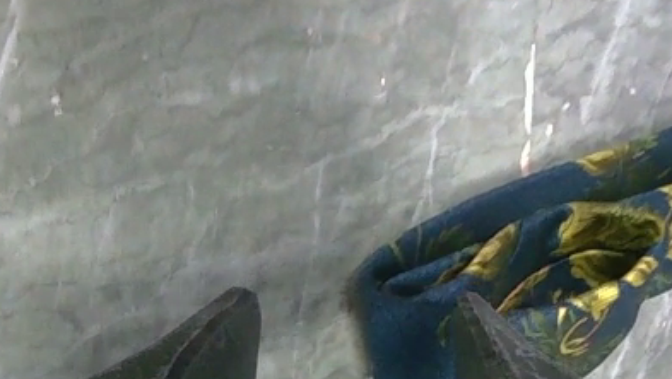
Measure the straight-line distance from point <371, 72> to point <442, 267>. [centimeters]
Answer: 5.1 centimeters.
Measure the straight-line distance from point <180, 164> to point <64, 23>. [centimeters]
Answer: 3.7 centimeters.
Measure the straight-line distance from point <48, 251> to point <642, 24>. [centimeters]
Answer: 18.1 centimeters.
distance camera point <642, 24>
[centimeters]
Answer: 22.5 centimeters.
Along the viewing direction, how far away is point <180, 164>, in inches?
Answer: 6.5 inches.
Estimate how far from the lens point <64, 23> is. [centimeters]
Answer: 14.9 centimeters.
